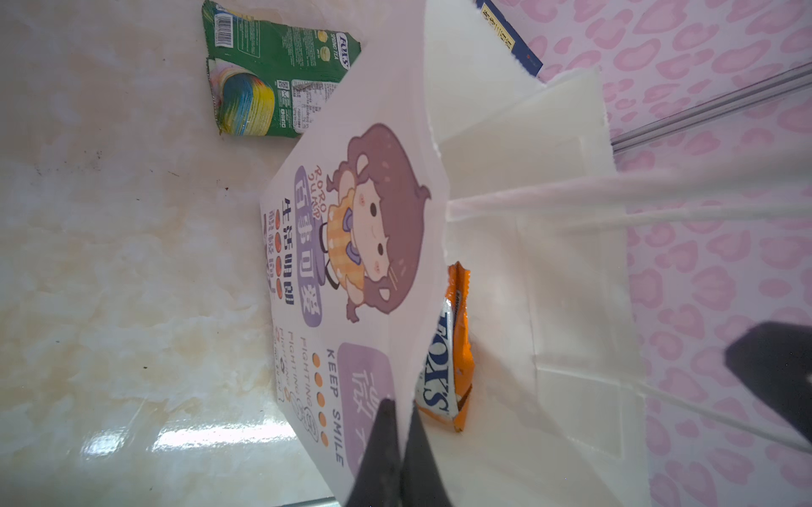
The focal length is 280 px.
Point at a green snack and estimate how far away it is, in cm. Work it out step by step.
Pixel: (277, 67)
Opposite edges: (255, 135), (282, 24)
Size in the image = √((282 - 255)² + (135 - 24)²) = 114 px
Actual size ≈ 12.7 cm
Depth = focal length · actual size / size in the image = 280 · 12.7 / 114 = 31.2 cm
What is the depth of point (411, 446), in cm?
7.2
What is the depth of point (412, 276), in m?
0.086
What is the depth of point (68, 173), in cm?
23.3
